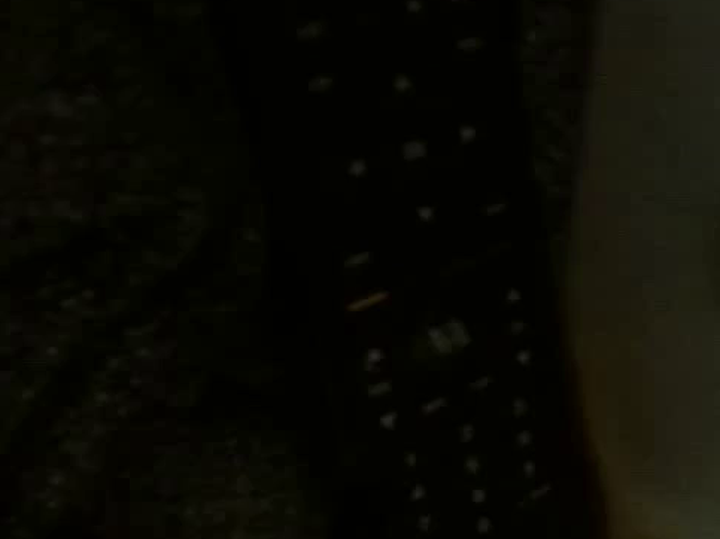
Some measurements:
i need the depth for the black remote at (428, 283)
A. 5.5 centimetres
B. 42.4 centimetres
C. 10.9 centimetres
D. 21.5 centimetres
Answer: D. 21.5 centimetres
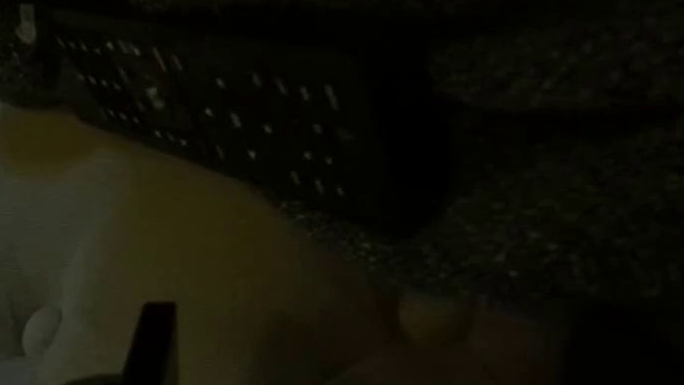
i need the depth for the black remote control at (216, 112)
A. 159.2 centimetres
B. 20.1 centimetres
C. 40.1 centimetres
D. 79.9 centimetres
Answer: B. 20.1 centimetres
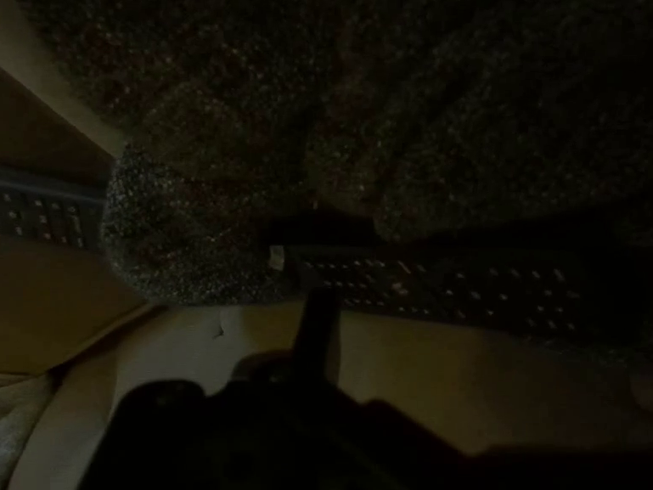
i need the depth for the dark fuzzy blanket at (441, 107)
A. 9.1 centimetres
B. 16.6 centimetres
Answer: B. 16.6 centimetres
